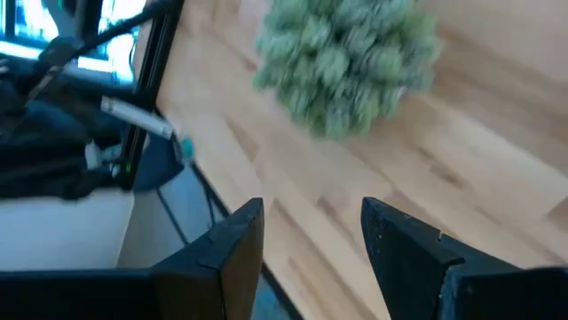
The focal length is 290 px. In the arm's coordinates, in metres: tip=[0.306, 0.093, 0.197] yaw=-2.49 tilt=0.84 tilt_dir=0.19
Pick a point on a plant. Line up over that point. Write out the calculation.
Plant: pixel (348, 50)
Where the gripper would land: (464, 178)
Error right in the image ~ -0.042 m
Error up in the image ~ 0.093 m
Image right, in the arm's axes = (cos(yaw), sin(yaw)) = (cos(-2.49), sin(-2.49)) = (-0.795, -0.606)
Image up, in the arm's axes = (-sin(yaw), cos(yaw)) = (0.606, -0.795)
Move = error right * image right + error up * image up = -0.042 * (-0.795, -0.606) + 0.093 * (0.606, -0.795) = (0.090, -0.048) m
Goal = tip + move = (0.306, 0.093) + (0.090, -0.048) = (0.396, 0.045) m
Distance to move = sqrt(0.090**2 + (-0.048)**2) = 0.102 m
Lined up to begin with (within 0.02 m)? 0.102 >= 0.02, so no
